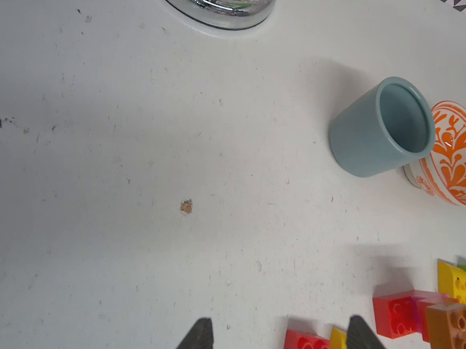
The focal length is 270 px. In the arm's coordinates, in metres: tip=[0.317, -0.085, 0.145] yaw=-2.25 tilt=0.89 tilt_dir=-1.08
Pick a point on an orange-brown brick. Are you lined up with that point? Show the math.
Orange-brown brick: at (452, 320)
Where the gripper would land, going straight down: (196, 294)
Error right in the image ≈ 0.185 m
Error up in the image ≈ -0.019 m
Image right, in the arm's axes = (cos(yaw), sin(yaw)) = (cos(-2.25), sin(-2.25)) = (-0.628, -0.778)
Image up, in the arm's axes = (-sin(yaw), cos(yaw)) = (0.778, -0.628)
Move = error right · image right + error up · image up = 0.185 · (-0.628, -0.778) + (-0.019) · (0.778, -0.628) = (-0.131, -0.132) m
Goal = tip + move = (0.317, -0.085) + (-0.131, -0.132) = (0.186, -0.217) m
Length of the move = √((-0.131)² + (-0.132)²) = 0.186 m
Lined up (within 0.02 m)? 0.186 ≥ 0.02, so no
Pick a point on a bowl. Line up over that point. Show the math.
Bowl: at (455, 175)
Where the gripper would land, going straight down: (196, 294)
Error right in the image ≈ 0.306 m
Error up in the image ≈ 0.122 m
Image right, in the arm's axes = (cos(yaw), sin(yaw)) = (cos(-2.25), sin(-2.25)) = (-0.628, -0.778)
Image up, in the arm's axes = (-sin(yaw), cos(yaw)) = (0.778, -0.628)
Move = error right · image right + error up · image up = 0.306 · (-0.628, -0.778) + 0.122 · (0.778, -0.628) = (-0.097, -0.315) m
Goal = tip + move = (0.317, -0.085) + (-0.097, -0.315) = (0.220, -0.400) m
Length of the move = √((-0.097)² + (-0.315)²) = 0.330 m
Already lined up (within 0.02 m)? 0.330 ≥ 0.02, so no
